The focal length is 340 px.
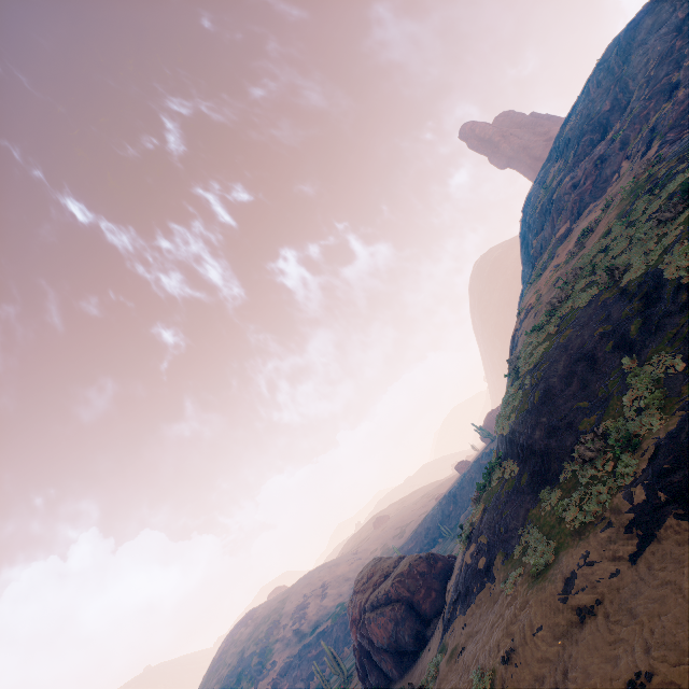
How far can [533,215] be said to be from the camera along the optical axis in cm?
4816

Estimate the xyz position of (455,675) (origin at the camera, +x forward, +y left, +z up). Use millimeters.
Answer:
(10984, -3553, -10555)

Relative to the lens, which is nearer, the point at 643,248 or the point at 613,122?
the point at 643,248

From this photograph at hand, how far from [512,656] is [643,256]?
47.2ft

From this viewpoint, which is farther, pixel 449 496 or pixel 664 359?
pixel 449 496

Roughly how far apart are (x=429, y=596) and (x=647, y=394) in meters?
14.9

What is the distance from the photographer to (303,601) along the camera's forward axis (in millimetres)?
70500

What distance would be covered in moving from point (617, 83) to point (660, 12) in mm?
5847

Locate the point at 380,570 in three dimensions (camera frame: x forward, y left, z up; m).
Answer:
(22.86, -2.39, -14.97)

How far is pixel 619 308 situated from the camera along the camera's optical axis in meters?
13.2

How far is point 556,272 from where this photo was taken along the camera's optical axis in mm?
26984

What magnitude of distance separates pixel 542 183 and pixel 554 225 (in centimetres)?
2023

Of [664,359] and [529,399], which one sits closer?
[664,359]

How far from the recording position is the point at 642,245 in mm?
14398

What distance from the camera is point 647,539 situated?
25.4ft

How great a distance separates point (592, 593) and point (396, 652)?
15.6 meters

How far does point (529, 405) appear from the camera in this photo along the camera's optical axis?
15.1m

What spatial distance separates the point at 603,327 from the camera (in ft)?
43.7

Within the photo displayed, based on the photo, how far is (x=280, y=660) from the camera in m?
56.9

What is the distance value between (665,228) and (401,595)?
2104 cm

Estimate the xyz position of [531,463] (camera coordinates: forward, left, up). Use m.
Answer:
(13.66, -7.40, -4.72)

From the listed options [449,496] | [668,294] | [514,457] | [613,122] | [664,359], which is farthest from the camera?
[449,496]

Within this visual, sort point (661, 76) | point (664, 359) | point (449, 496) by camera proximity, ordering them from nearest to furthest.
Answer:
point (664, 359) → point (661, 76) → point (449, 496)
